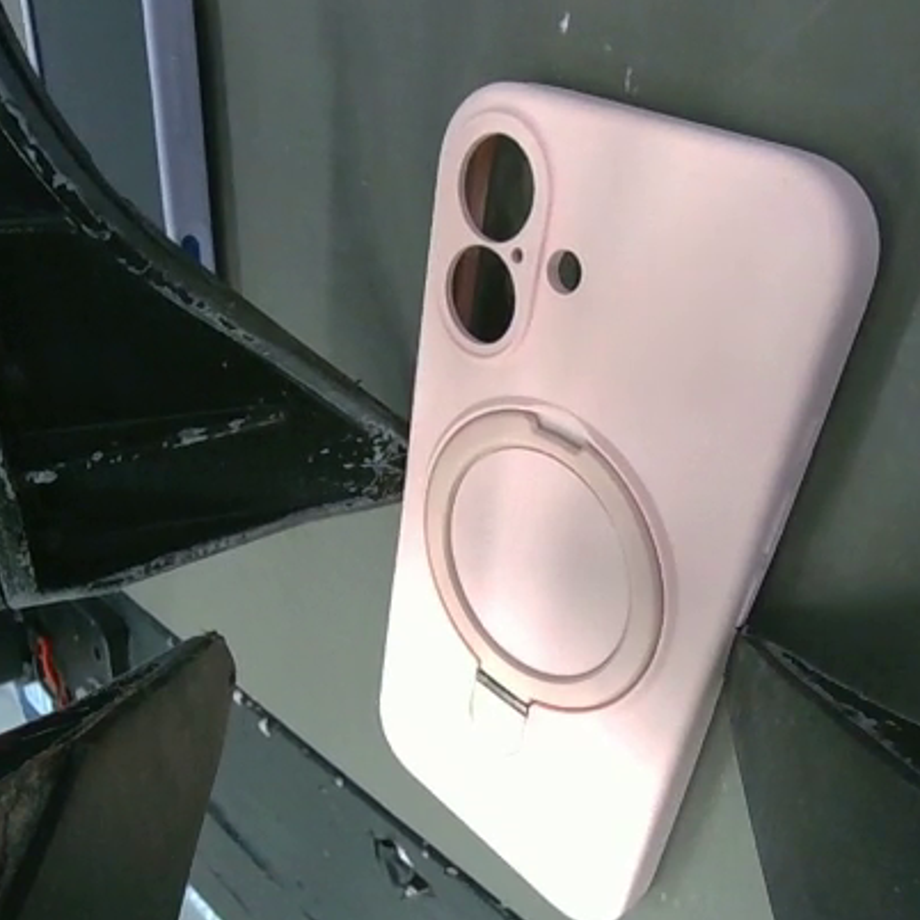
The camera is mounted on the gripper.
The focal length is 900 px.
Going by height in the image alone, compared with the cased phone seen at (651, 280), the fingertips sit lower.
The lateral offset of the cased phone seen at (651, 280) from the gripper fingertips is 2.6 cm right.
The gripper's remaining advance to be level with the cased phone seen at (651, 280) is 3.2 cm.
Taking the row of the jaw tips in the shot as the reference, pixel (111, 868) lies below it.
